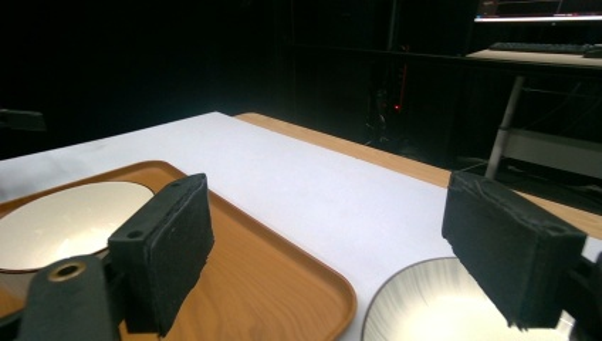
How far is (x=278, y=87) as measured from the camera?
1623 mm

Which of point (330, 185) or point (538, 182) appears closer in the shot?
point (330, 185)

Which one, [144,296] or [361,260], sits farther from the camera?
[361,260]

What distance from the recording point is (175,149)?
529mm

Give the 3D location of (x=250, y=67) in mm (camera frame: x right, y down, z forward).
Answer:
(-249, -514, 1543)

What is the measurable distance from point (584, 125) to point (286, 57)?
1.428 metres

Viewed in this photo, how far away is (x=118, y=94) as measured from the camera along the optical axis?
3.556 feet

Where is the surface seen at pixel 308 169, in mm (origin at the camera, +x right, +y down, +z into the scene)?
(12, -1, 461)

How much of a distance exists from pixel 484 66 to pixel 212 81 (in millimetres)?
1072

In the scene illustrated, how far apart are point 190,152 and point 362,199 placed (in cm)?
30.3

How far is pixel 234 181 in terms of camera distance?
0.429 metres

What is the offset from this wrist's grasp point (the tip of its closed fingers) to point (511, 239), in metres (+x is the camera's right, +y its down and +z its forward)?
(0.039, 0.009, -0.043)

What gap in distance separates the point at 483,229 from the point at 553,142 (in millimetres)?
1728

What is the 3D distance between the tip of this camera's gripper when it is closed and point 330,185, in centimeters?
30.9

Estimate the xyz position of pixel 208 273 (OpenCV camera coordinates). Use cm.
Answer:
(-8.1, 9.0, 27.0)

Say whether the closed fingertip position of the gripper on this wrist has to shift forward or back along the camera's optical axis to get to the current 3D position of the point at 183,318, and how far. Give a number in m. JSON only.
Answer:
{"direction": "forward", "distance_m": 0.115}

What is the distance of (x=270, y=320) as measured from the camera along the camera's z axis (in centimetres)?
22.7

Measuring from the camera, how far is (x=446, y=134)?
179.4 centimetres

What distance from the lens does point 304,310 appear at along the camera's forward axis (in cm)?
23.4

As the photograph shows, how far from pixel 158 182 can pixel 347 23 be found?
1.385m

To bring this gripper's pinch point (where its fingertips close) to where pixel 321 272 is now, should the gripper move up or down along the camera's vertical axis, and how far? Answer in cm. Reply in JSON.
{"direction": "down", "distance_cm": 8.0}

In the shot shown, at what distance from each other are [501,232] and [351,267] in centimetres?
22.1

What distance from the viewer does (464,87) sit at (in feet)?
5.870

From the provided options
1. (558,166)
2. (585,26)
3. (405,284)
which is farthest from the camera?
(558,166)

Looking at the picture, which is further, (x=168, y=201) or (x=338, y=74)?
(x=338, y=74)

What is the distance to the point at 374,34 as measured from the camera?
1.492m

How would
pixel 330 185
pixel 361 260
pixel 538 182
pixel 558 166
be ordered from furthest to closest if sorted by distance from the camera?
pixel 538 182, pixel 558 166, pixel 330 185, pixel 361 260
